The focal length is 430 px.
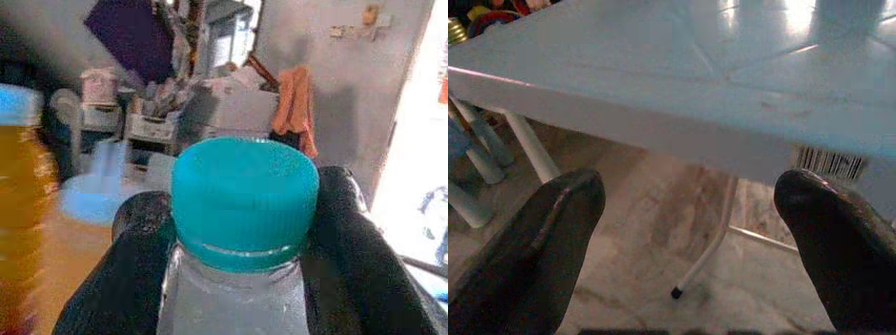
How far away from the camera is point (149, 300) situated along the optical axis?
60 millimetres

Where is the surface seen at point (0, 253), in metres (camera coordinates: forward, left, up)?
(0.219, 0.121, -0.046)

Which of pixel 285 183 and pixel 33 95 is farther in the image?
pixel 33 95

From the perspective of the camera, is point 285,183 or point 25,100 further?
point 25,100

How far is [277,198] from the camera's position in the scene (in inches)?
3.04

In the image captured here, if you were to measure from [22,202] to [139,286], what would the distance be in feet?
0.600

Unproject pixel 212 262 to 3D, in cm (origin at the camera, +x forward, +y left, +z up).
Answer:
(8.2, 0.2, -1.9)

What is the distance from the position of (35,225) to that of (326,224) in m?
0.188

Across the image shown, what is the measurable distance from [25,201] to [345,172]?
0.183 m

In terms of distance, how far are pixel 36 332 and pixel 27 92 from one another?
138 mm

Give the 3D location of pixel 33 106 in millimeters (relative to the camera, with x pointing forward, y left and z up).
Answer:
(226, 104, 33)

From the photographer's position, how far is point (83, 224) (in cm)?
18.2

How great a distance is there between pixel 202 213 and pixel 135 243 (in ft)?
0.046

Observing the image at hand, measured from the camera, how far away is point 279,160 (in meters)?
0.087

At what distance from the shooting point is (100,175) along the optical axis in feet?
0.604

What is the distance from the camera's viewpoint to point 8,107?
219 mm

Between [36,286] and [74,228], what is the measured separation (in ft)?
0.239

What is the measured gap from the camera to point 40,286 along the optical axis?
0.230 metres

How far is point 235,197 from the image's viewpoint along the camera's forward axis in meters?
0.077

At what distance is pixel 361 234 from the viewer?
0.073 meters
